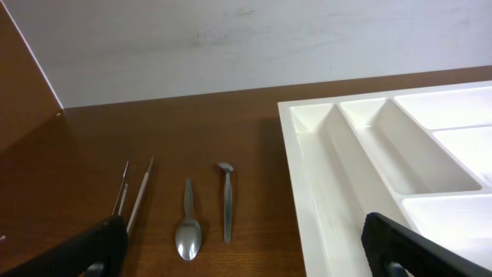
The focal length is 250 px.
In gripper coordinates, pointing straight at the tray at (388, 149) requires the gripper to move down.
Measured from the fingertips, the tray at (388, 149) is 13.6 inches away.
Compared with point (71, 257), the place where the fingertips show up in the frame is higher.
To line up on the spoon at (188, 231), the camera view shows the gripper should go down.
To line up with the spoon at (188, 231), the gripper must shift left.
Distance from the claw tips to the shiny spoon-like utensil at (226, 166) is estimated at 11.0 inches.
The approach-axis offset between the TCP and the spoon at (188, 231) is 4.9 inches.
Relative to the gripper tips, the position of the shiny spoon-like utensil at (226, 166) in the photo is higher.
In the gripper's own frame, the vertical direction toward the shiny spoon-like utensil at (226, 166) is down.
